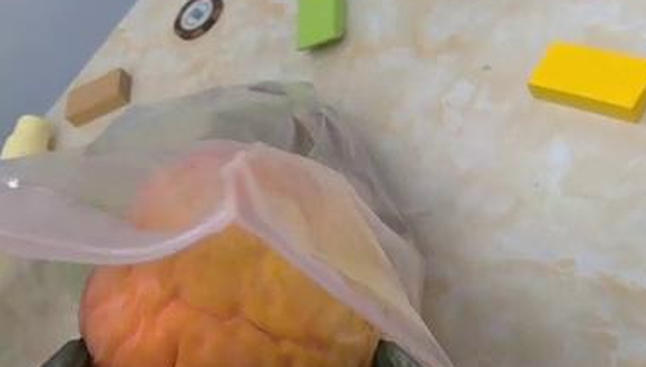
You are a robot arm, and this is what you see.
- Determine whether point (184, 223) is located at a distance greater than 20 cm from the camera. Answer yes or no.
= No
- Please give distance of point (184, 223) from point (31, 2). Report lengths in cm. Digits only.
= 52.6
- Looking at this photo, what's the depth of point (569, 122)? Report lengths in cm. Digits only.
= 34.9
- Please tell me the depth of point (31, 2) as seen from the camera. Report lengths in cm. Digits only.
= 58.6
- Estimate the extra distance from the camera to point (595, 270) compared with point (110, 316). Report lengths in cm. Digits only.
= 18.6
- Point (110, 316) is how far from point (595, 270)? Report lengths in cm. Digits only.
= 23.7
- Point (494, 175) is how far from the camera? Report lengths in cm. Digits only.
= 35.3
